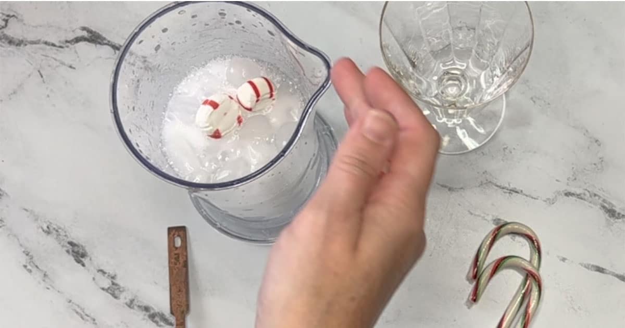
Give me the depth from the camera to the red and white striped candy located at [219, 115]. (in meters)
0.520 m.
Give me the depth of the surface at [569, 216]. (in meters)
0.554 m.
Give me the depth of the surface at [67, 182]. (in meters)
0.576 m.
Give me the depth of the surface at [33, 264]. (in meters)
0.571 m.
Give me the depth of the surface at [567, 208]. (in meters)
0.554 m.
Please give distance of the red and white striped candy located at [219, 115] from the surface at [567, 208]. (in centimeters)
18.5 cm.
